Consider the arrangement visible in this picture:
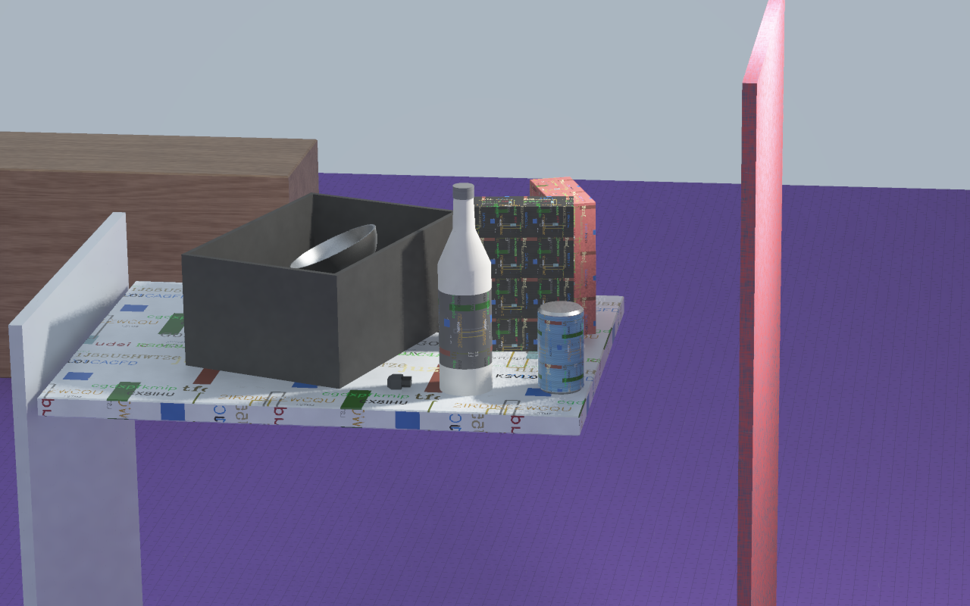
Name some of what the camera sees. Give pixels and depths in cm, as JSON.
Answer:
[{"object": "plug", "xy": [398, 381], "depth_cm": 493.5}, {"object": "box", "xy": [525, 262], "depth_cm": 506.6}]

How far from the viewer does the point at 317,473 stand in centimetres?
740.8

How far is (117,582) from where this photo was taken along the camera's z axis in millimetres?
5488

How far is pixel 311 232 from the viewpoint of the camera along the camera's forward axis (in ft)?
17.510

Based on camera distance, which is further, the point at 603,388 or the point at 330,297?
the point at 603,388

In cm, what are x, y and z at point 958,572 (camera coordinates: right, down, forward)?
(93.7, 53.3, 680.9)

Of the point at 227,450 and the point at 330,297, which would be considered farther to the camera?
the point at 227,450

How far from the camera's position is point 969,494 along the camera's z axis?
7234 mm

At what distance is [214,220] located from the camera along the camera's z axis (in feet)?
25.816

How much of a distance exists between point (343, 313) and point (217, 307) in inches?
7.99

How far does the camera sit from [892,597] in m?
6.687

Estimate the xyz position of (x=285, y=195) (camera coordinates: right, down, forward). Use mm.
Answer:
(-454, -246, 7827)

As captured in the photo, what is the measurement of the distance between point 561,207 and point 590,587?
1.854 meters

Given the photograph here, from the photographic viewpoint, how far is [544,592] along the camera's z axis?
22.083ft

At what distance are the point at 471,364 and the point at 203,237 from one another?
3.062m

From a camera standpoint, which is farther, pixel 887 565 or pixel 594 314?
pixel 887 565

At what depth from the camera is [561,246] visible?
5.057 metres

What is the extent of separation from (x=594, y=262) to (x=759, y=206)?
444mm
